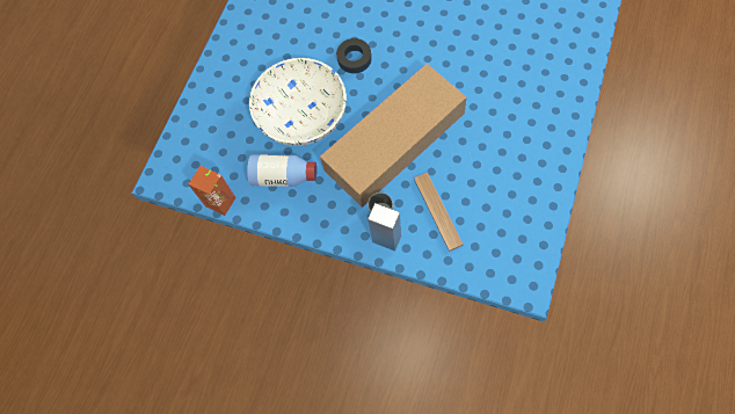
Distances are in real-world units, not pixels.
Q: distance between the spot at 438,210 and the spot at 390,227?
Around 5 inches
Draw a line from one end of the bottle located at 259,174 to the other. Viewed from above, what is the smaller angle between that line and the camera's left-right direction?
Around 3 degrees
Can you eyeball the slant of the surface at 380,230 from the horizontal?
Around 89 degrees
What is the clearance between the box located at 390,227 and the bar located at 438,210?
Around 2 inches
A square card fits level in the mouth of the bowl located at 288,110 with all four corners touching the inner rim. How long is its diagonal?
Around 6 inches
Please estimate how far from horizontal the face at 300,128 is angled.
Around 0 degrees
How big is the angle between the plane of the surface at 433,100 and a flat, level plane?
Around 0 degrees
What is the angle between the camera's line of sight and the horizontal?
Around 69 degrees
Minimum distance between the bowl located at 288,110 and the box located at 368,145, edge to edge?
Around 1 inch
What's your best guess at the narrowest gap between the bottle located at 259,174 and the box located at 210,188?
Around 1 inch
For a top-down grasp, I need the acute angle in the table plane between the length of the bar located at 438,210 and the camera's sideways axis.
Around 67 degrees
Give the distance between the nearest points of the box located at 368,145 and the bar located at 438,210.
Around 1 inch
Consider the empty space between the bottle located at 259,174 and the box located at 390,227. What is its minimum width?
Around 5 inches
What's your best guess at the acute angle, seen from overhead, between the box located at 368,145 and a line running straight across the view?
Around 44 degrees
